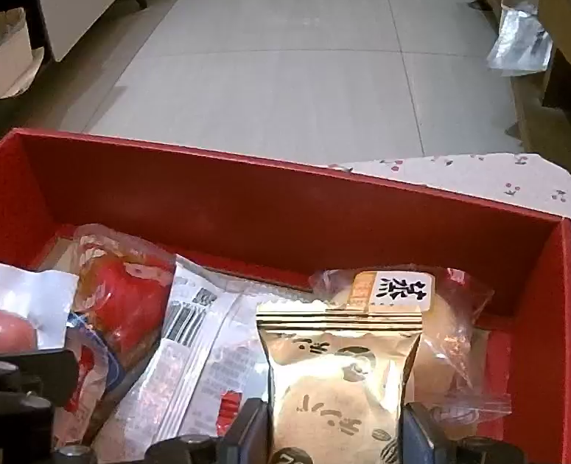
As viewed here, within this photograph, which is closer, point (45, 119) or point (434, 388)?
point (434, 388)

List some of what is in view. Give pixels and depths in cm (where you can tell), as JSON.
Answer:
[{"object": "pale tiled floor", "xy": [326, 32], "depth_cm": 123.2}, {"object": "gold snack packet", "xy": [338, 424], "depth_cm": 13.8}, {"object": "red box", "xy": [252, 210], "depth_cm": 25.6}, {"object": "clear wrapper", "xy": [443, 334]}]

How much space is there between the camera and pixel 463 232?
0.225 meters

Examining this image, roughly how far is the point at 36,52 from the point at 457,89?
798 mm

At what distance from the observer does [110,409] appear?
0.196m

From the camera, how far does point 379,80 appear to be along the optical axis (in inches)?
41.28

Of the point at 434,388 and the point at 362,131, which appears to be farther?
the point at 362,131

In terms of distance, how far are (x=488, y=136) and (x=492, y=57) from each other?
150 millimetres

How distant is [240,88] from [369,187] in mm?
859

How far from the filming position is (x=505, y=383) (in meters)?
0.230

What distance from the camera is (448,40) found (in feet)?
3.931

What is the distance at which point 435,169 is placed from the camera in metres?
0.346

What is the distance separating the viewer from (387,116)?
0.949 meters

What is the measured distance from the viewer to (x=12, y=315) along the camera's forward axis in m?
0.174

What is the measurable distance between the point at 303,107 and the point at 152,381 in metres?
0.833

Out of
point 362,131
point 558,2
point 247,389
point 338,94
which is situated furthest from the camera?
point 338,94

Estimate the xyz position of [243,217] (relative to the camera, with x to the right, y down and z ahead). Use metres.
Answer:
(-0.020, -0.007, 0.261)

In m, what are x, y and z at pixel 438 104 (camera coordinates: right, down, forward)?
(0.278, -0.240, 0.975)
